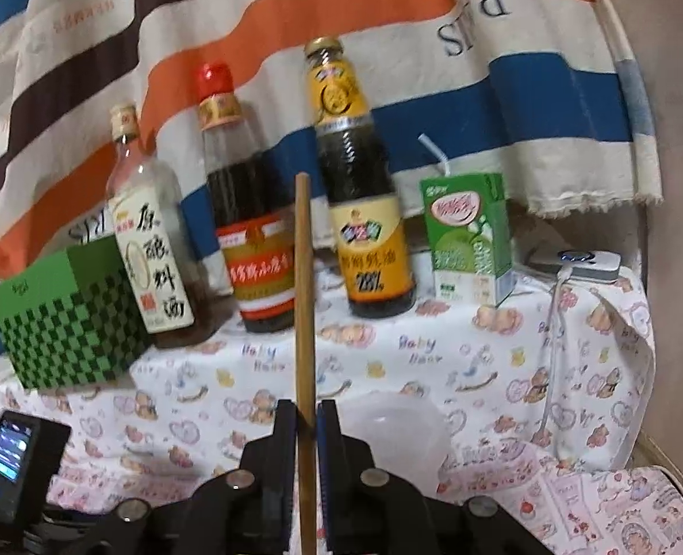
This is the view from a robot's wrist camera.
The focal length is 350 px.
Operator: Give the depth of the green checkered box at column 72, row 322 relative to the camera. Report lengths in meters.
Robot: 0.253
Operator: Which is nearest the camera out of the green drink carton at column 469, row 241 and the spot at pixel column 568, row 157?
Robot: spot at pixel column 568, row 157
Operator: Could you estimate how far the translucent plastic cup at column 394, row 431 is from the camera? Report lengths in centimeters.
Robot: 23.2
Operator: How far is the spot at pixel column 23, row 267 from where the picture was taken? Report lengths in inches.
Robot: 12.5
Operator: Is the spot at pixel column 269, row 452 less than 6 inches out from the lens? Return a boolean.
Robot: true
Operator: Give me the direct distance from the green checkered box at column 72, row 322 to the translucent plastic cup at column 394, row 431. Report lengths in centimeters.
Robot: 29.6
